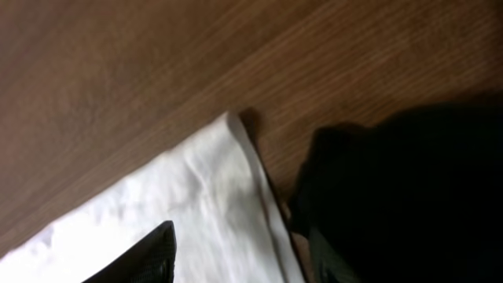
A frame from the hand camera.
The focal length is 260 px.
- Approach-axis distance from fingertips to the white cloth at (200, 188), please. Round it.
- It's 3 centimetres.
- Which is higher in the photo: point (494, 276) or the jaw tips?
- In the photo, the jaw tips appear higher than point (494, 276).
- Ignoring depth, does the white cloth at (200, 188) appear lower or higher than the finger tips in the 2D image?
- In the 2D image, the white cloth at (200, 188) appears higher than the finger tips.
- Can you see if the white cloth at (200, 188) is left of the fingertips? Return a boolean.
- True
